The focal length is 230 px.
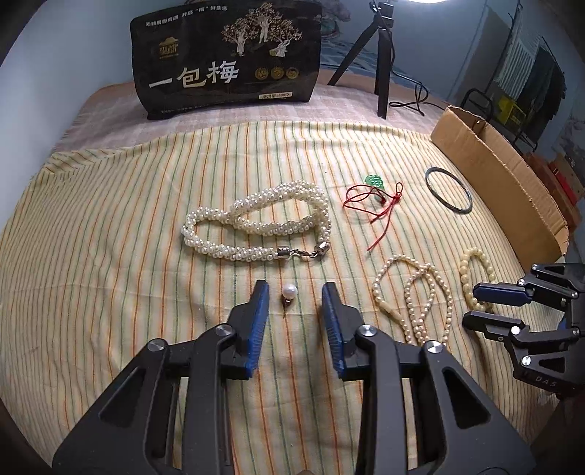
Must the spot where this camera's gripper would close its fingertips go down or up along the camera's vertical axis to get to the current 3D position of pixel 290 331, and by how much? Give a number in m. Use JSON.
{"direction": "down", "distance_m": 0.021}

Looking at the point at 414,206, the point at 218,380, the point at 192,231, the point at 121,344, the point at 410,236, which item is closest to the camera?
the point at 218,380

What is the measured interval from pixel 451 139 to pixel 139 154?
37.8 centimetres

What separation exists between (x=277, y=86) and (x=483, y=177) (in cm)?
29.1

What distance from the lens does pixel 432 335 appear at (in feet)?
0.399

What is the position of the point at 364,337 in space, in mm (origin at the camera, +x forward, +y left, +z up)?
(73, -26, -39)

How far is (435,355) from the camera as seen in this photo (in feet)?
0.193

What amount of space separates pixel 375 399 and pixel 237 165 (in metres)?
0.184

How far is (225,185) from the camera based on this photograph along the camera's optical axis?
6.65 inches

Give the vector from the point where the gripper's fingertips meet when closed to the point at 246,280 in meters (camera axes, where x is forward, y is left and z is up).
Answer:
(0.000, 0.028, 0.006)

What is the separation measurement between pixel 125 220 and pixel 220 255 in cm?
8.6

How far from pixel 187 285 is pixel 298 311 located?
6.8 cm

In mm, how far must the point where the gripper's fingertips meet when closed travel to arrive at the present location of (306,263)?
21

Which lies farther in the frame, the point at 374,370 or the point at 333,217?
the point at 333,217

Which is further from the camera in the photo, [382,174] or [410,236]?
[382,174]

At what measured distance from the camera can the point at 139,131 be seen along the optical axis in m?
0.207

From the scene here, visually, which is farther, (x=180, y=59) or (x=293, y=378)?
(x=180, y=59)

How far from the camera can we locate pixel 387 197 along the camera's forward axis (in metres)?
0.188

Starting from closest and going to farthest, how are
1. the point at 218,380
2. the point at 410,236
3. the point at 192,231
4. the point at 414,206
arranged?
the point at 218,380 < the point at 192,231 < the point at 410,236 < the point at 414,206

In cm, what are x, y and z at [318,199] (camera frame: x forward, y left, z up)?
(15.2, -1.7, 2.1)

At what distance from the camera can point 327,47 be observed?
724 mm

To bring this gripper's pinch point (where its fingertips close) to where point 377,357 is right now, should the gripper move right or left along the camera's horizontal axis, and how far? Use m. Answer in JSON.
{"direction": "right", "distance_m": 0.028}

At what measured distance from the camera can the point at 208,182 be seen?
0.169 m

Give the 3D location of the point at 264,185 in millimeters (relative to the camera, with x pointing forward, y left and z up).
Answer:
(175, 22, 36)

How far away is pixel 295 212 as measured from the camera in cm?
16.5

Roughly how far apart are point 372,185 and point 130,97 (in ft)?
1.349

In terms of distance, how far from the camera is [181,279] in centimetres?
12.3
